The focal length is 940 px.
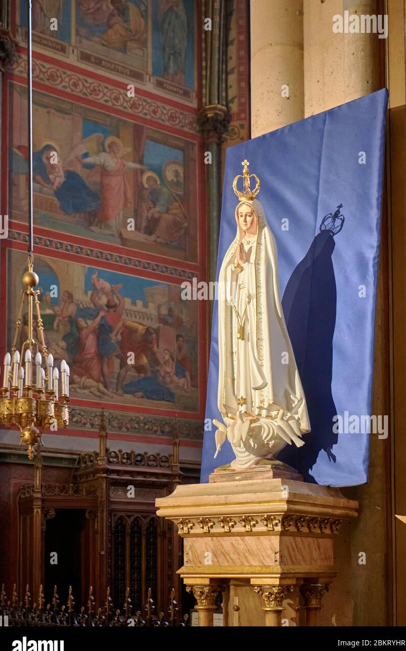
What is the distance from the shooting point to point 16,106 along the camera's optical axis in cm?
1443

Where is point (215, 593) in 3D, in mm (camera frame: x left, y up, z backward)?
(-69, -1468, -5175)

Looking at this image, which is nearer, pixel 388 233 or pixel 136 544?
pixel 388 233

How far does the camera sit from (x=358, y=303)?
17.9 ft

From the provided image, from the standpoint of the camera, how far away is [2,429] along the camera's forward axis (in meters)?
13.3

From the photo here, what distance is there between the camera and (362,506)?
17.8ft

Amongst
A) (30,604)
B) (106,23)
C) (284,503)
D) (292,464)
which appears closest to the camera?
(284,503)

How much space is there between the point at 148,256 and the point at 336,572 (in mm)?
11069

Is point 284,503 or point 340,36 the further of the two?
point 340,36

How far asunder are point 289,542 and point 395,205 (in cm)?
217

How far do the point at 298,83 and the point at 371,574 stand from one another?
326cm

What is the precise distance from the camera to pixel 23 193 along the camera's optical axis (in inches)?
560

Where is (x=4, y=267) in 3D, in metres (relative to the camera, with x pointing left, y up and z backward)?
(2.92, 0.85, -13.88)

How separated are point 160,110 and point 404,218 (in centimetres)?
1156

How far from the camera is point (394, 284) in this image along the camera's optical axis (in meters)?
5.67

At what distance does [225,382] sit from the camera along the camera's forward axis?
5362 millimetres

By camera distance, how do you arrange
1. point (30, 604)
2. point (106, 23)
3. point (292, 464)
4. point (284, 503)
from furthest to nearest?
point (106, 23)
point (30, 604)
point (292, 464)
point (284, 503)

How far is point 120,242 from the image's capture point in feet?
50.8

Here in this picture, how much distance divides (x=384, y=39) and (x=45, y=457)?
9178 mm

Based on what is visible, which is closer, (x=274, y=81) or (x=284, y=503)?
(x=284, y=503)

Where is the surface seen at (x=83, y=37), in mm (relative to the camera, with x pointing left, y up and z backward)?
(1981, 4776, -15581)

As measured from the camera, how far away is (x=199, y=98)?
1732 cm

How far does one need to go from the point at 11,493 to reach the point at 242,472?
8.78 metres
